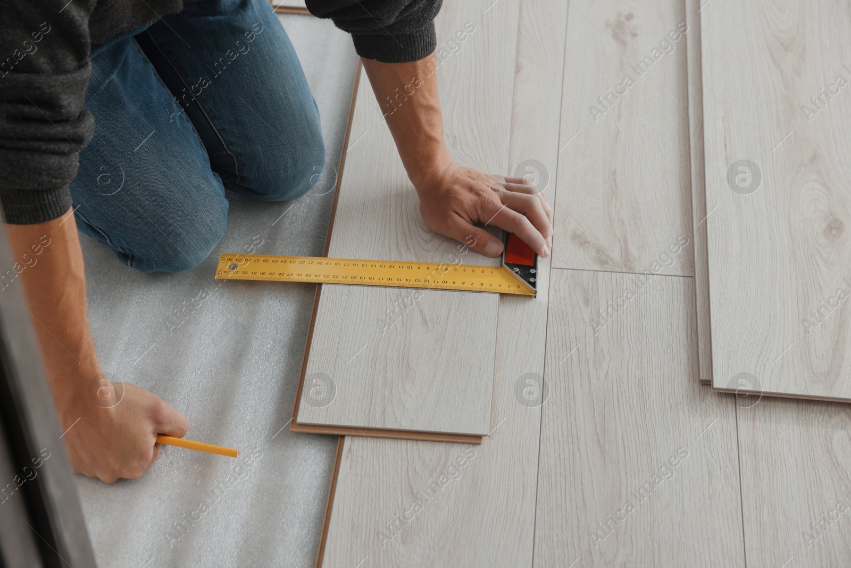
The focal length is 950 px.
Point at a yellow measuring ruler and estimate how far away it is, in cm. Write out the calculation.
Location: (378, 272)
Endpoints: (218, 266), (534, 279)
Size in the image = sqrt((534 - 218)^2 + (279 - 266)^2) = 316 px
Real size: about 31.5 cm
Distance from the camera = focal length * real size / size in the image = 950 * 31.5 / 316 = 94.7 cm
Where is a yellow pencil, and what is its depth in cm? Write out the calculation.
Location: (198, 445)
Endpoints: (157, 438), (238, 454)
Size in the image = sqrt((238 - 157)^2 + (454 - 438)^2) = 83 px
Real size: about 7.5 cm
Distance from the camera = focal length * real size / size in the image = 950 * 7.5 / 83 = 85.8 cm
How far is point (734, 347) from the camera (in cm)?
87.4
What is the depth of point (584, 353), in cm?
89.7
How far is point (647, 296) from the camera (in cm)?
92.7
